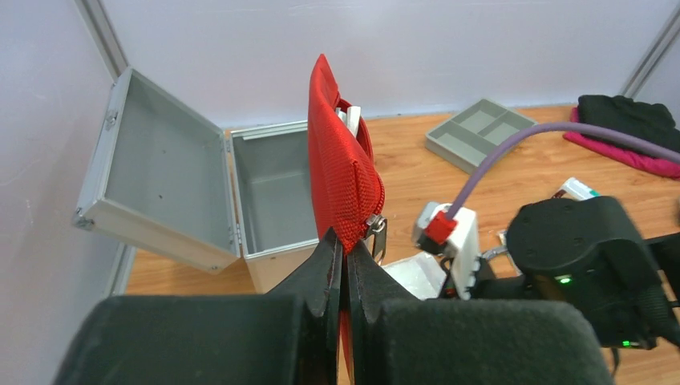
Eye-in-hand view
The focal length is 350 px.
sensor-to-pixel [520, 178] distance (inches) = 26.9
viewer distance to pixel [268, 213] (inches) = 23.4
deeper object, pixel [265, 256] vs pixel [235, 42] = pixel [235, 42]
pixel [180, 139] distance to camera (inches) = 19.9
